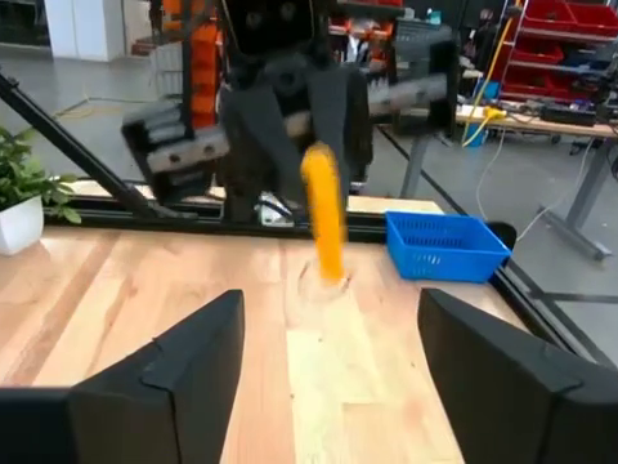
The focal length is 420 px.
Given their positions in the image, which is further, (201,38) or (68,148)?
(201,38)

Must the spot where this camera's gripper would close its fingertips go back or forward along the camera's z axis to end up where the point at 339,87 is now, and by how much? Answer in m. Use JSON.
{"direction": "forward", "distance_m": 0.100}

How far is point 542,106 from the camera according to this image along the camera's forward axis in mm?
2428

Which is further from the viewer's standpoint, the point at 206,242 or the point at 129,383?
the point at 206,242

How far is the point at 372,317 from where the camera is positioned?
0.504 meters

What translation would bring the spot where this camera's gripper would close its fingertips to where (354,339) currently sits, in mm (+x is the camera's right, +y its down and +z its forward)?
(45, 101, 356)

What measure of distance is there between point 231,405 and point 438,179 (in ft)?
11.915

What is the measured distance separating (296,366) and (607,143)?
9.323 feet

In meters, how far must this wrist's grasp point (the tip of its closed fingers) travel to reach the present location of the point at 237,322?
0.027

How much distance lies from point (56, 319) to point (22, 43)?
544.5 centimetres

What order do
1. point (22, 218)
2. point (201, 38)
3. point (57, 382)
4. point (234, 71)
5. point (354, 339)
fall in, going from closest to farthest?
point (234, 71), point (57, 382), point (354, 339), point (22, 218), point (201, 38)

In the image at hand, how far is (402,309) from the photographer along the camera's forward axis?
1.721ft

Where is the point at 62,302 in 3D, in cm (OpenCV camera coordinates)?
(-28.1, 8.0, 45.7)

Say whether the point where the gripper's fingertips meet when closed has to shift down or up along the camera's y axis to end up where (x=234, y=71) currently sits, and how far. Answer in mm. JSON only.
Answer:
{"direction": "up", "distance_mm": 109}

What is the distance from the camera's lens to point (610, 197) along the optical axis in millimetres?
3546

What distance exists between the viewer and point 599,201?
3.438 meters

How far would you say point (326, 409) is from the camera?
1.244 feet

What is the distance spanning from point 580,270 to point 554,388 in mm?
2832

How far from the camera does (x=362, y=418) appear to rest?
0.376 meters

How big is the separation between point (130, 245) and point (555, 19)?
4.607 meters

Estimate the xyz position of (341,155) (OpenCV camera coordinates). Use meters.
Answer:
(0.015, -0.036, 0.195)

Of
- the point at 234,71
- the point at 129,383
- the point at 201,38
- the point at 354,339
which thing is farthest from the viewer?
the point at 201,38

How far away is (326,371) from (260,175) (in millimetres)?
268

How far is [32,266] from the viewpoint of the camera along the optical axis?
510 millimetres

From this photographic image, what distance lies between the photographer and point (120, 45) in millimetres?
4710

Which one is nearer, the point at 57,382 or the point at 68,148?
the point at 57,382

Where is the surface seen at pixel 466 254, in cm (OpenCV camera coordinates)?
(21.0, 3.0, 56.6)
